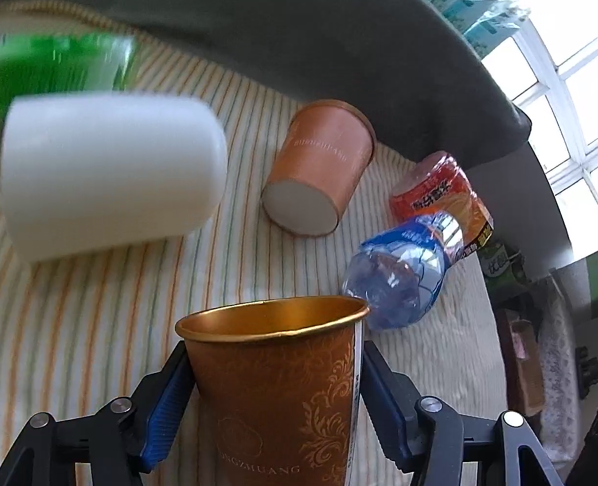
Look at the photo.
Q: I want the one farther from the camera, the spot at pixel 105,481 or the brown cup @ 282,407. Tell me briefly.
A: It's the brown cup @ 282,407.
Q: I want the one farther from the camera, the spot at pixel 340,31 or the white container @ 107,164. Tell me briefly.
A: It's the spot at pixel 340,31.
Q: I want the one farther from the camera, the spot at pixel 333,70 or the spot at pixel 506,301. Tell me briefly.
A: It's the spot at pixel 506,301.
Q: I want the one farther from the camera, the spot at pixel 101,278 or the spot at pixel 479,104. Tell me briefly.
A: It's the spot at pixel 479,104.
Q: How far away from the viewer does the spot at pixel 452,293 sit? Roughly is fine. Tell me briefly.
A: It's roughly 31 cm from the lens.
Q: Find the distance between the white container @ 107,164 and the brown cup @ 282,407. Roughly is fine. Tell me briefly.
A: Roughly 10 cm in a straight line.
Q: need distance the spot at pixel 340,31 to the spot at pixel 479,104
Roughly is fine. Tell me briefly.
A: approx 23 cm
